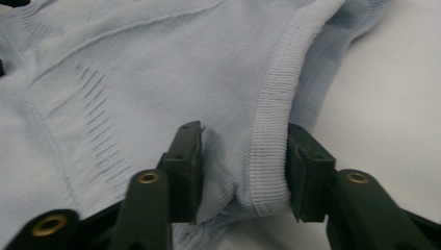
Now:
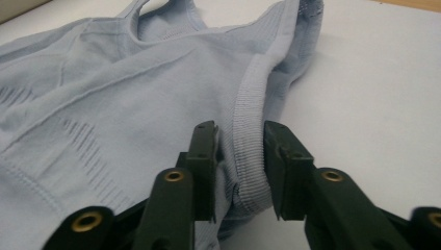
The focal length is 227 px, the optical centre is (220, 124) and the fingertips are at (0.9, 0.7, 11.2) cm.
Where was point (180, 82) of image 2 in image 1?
[200, 43]
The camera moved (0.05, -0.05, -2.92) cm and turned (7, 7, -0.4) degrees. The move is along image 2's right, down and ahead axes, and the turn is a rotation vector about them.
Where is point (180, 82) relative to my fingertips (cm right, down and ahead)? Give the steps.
In image 1: (200, 43)
Lens distortion: small
Without the rotation = (200, 43) rotated by (-7, -7, 0.4) degrees = (173, 72)
Disparity in y = 72 − 82 = -10 px
Pixels from centre = 72 − 124 = -52 px
Depth = (focal length × move down − pixels from centre × move ahead) ÷ disparity = (227 × (-0.05) − (-52) × (-2.92)) ÷ (-10) = (-11.35 − 151.84) ÷ (-10) = -163.19 ÷ (-10) = 16.3 cm
Right of the camera = (x − centre x) × depth ÷ focal length = (180 − 220) × 16.3 ÷ 227 = -2.9 cm
Down from the camera = (y − centre y) × depth ÷ focal length = (82 − 124) × 16.3 ÷ 227 = -3.0 cm
Offset = (right, down, depth) − fingertips = (-2.9, -3.0, 16.3) − (0.9, 0.7, 11.2) = (-3.8, -3.7, 5.1) cm
Is that point where the fingertips would close? no
